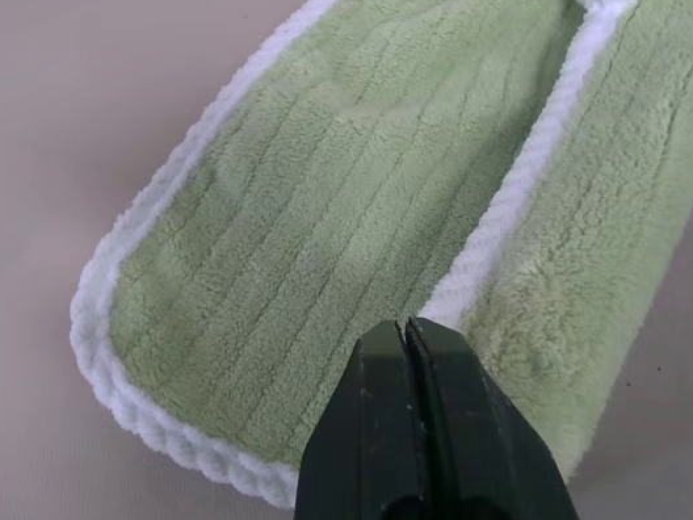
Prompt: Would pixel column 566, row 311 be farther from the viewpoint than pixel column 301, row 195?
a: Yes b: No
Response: b

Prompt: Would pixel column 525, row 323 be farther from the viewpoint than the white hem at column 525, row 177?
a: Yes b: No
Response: b

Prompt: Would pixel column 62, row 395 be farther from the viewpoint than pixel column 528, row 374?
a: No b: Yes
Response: b

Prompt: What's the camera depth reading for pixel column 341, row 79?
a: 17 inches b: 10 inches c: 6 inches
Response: c

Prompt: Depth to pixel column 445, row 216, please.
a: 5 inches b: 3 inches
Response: a

